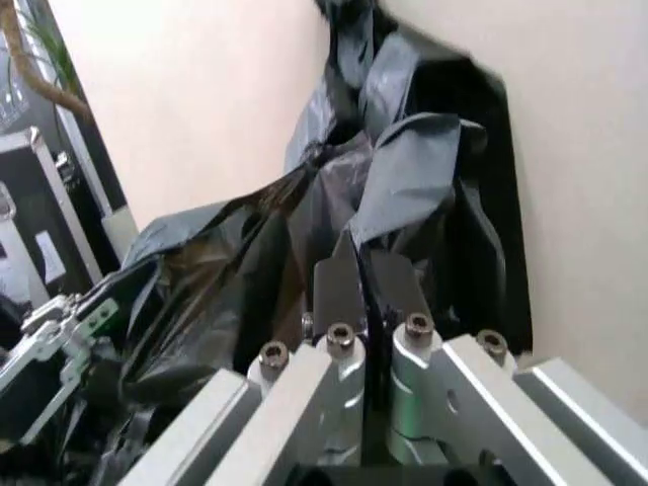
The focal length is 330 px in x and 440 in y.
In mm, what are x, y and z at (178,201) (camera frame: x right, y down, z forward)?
(-284, -66, 664)

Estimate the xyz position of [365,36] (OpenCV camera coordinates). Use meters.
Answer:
(0.054, -0.183, 0.384)

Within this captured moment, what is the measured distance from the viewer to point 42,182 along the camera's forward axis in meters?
0.964

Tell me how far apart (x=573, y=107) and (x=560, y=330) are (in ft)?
0.693

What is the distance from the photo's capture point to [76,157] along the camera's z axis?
1.200m

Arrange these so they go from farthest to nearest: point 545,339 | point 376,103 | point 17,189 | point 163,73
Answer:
point 17,189, point 163,73, point 545,339, point 376,103

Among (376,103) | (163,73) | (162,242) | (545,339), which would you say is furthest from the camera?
(163,73)

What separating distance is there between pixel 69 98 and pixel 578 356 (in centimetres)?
131.8

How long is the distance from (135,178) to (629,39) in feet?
2.598

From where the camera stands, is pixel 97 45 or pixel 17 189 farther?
pixel 17 189

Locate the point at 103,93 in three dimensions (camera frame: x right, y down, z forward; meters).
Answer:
(-0.432, -0.228, 0.656)

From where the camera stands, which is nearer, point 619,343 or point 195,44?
point 619,343

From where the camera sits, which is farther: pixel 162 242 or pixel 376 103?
pixel 376 103

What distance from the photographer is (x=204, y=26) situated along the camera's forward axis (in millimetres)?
517

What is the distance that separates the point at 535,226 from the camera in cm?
40.2

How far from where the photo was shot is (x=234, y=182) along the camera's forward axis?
587 mm

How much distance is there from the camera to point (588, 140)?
0.355 m

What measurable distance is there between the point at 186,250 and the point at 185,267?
11 mm

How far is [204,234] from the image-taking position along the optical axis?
0.252 m

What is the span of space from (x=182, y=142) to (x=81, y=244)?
0.665 metres

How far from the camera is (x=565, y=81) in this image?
349mm

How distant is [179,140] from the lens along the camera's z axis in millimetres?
612

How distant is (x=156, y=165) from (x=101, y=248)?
26.79 inches
